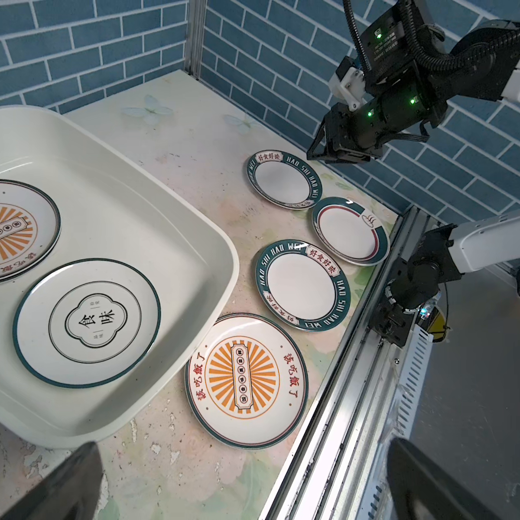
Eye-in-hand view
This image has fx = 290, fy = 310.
Q: Do you know how wide the teal lettered plate at (301, 278) is?
a: 18.2 cm b: 34.2 cm
A: a
